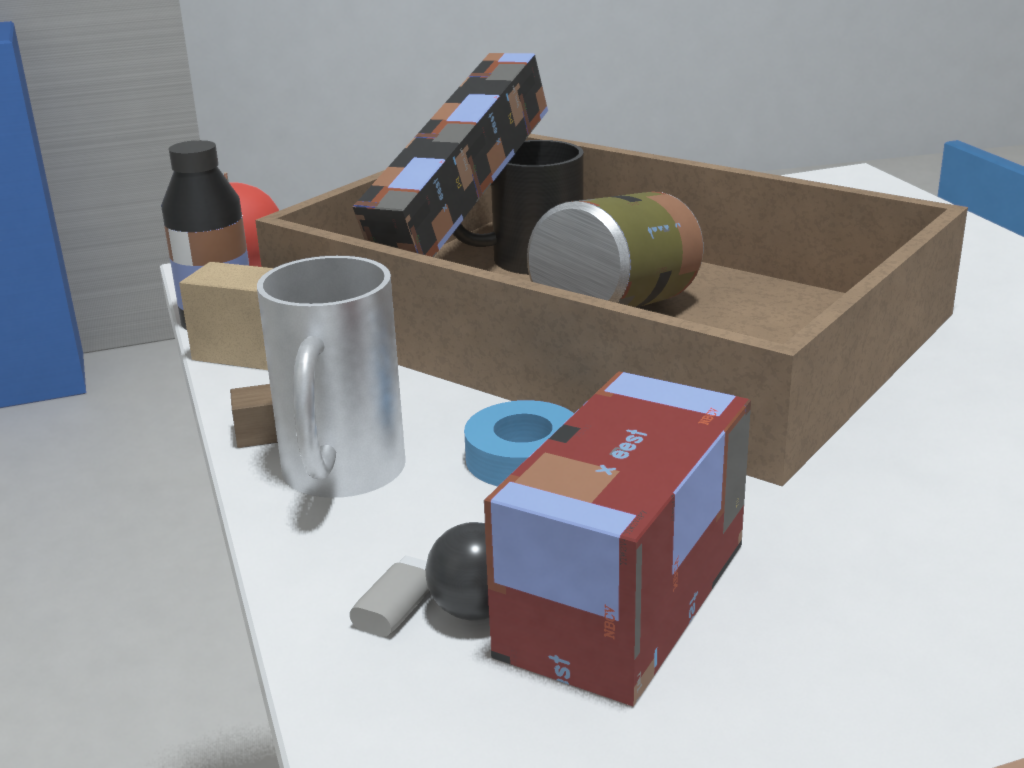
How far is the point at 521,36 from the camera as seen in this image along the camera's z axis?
9.922 feet

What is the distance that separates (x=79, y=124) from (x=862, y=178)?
1614mm

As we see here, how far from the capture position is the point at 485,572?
1.705 ft

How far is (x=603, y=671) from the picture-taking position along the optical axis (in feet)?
1.608

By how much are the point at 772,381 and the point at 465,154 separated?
299 mm

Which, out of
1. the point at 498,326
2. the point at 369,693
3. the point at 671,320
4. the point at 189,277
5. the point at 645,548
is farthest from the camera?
the point at 189,277

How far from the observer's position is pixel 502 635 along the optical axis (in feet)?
1.674

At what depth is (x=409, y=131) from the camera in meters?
3.067

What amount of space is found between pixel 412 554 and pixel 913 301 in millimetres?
351

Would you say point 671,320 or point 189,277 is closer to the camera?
point 671,320

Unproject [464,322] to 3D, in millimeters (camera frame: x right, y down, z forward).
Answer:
(-28, -36, 726)

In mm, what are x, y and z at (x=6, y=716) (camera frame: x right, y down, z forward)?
(-614, 404, 1492)

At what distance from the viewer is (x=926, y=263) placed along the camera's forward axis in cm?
74.2

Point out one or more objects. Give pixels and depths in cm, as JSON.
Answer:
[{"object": "block", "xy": [253, 416], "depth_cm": 68.0}, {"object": "bottle", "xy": [200, 214], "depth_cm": 79.0}]

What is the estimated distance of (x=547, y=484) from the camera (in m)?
0.491

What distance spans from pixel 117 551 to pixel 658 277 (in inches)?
49.81

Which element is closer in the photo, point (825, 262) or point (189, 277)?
point (189, 277)

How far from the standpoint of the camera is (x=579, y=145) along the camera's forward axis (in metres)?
0.936
